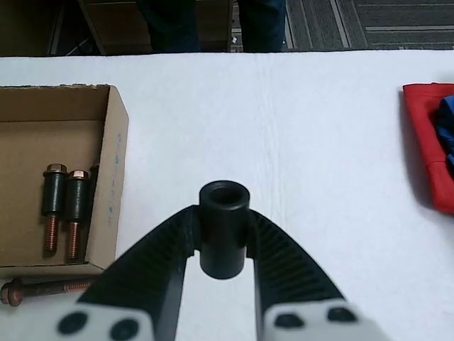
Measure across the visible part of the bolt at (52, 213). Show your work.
Physical size ≈ 7.7 cm
Edges: (51, 254), (55, 164)
Size in the image = √((55 − 51)² + (254 − 164)²) = 90 px
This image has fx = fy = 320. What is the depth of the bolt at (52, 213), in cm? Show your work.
Distance = focal length × physical size ÷ size in the image = 320 × 7.7 ÷ 90 = 27.4 cm
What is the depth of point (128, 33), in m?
1.282
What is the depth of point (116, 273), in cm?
9.5
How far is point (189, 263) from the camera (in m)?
0.271
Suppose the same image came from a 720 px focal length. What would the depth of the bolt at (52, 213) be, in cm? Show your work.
Distance = focal length × physical size ÷ size in the image = 720 × 7.7 ÷ 90 = 61.6 cm
